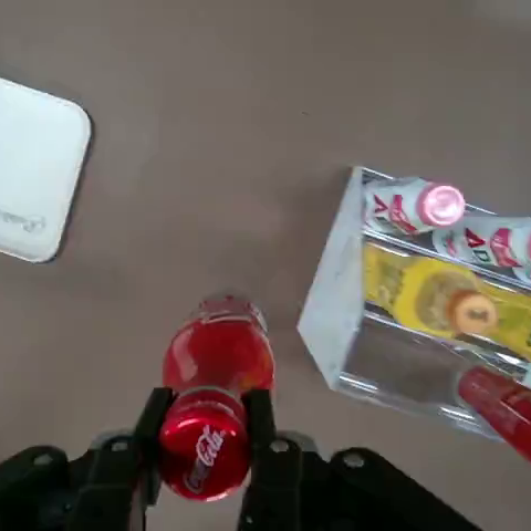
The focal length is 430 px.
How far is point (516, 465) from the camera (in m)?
0.633
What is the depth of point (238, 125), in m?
0.571
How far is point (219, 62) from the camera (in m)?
0.561
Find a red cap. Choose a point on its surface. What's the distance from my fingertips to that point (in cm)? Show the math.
Where the fingertips would meet: pixel (212, 410), depth ≈ 15.6 cm
Red cap: pixel (205, 458), depth ≈ 12.2 cm
Forward = object depth - fingertip depth = 12.2 - 15.6 = -3.4 cm
Right of the fingertips ≈ 0.0 cm
Down from the fingertips ≈ 0.3 cm
Total distance = sqrt(forward^2 + right^2 + down^2) = sqrt((-3.4)^2 + 0.0^2 + 0.3^2) = 3.4 cm
